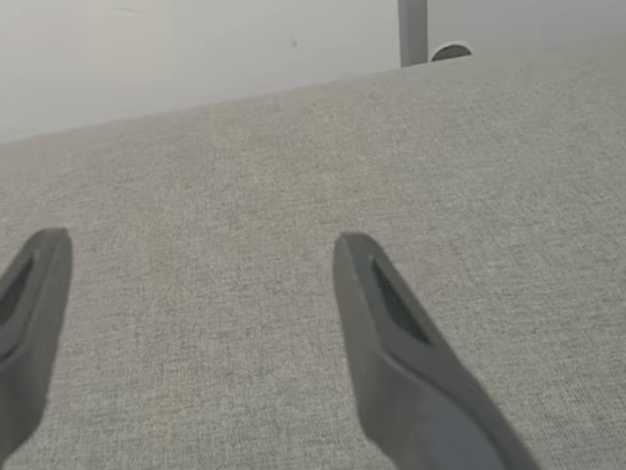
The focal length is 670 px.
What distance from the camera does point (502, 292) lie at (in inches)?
10.47

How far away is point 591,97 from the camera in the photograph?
0.38 m

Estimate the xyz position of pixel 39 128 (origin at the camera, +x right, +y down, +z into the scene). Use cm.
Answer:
(-27.9, -10.5, 63.7)

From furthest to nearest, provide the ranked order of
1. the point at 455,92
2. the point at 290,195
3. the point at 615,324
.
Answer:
1. the point at 455,92
2. the point at 290,195
3. the point at 615,324

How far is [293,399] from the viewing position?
0.772 feet

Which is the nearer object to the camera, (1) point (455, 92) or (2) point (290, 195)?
(2) point (290, 195)

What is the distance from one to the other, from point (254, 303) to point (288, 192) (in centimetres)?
7.5

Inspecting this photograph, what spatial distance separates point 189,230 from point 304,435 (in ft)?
0.39

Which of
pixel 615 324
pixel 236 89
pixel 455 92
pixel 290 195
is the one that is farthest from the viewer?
pixel 236 89

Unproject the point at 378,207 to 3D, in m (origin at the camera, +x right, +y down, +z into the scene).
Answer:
(0.028, -0.013, 0.311)

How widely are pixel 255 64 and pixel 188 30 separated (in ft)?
0.25

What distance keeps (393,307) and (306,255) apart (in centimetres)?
19.1

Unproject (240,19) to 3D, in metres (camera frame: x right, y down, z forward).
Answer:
(-0.067, -0.201, 0.602)

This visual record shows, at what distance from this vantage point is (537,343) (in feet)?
0.81

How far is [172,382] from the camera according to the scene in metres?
0.24

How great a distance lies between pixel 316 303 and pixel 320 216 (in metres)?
0.05

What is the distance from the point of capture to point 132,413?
23.3 centimetres

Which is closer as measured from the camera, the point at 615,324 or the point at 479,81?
the point at 615,324

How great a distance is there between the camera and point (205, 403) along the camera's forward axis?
23.5 cm

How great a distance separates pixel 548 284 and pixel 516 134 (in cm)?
11.1

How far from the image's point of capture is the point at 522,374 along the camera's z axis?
0.783 feet

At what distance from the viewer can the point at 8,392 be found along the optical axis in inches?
3.07
